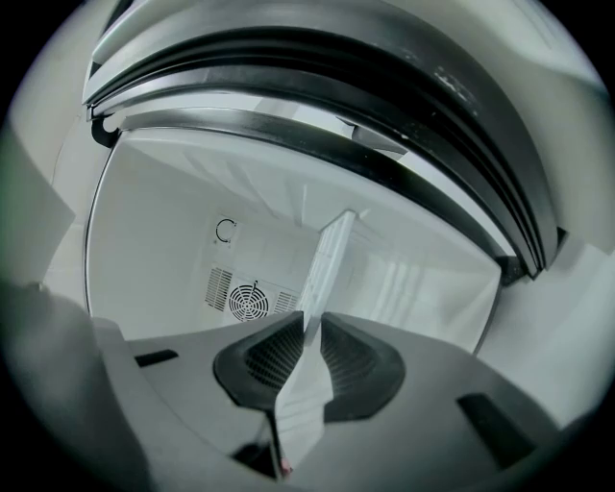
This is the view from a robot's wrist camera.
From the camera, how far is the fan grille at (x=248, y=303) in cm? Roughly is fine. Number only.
27
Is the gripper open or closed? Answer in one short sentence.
The gripper is nearly closed, with only a narrow gap between its jaws.
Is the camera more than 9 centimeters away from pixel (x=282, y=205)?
Yep
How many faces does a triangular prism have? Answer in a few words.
Five faces
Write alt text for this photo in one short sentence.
Fisheye view past two dark ribbed gripper jaws into a white compartment with vents on its back wall.
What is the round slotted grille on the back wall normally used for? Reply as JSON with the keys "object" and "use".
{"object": "round slotted grille", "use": "letting air flow through while covering a fan"}
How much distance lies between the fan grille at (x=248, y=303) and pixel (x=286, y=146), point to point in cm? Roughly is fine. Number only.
29
